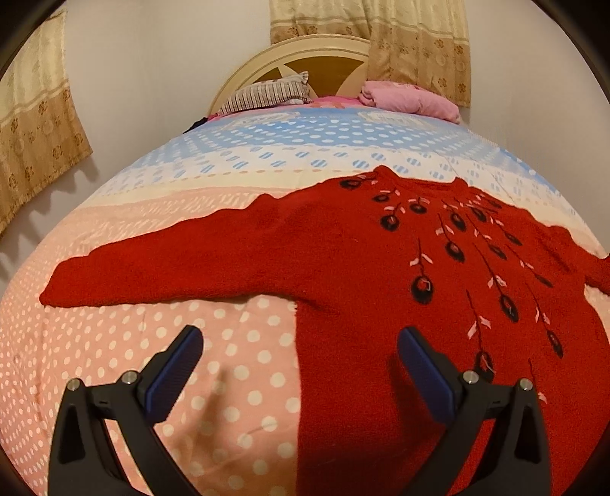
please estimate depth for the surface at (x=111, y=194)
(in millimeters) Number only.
449
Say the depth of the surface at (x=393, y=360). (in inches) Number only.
5.0
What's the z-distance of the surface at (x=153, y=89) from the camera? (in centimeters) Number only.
132.6
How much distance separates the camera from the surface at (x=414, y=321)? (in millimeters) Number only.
143
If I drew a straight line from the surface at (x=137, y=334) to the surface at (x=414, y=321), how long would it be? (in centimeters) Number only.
22.2
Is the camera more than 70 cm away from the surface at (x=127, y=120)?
Yes.
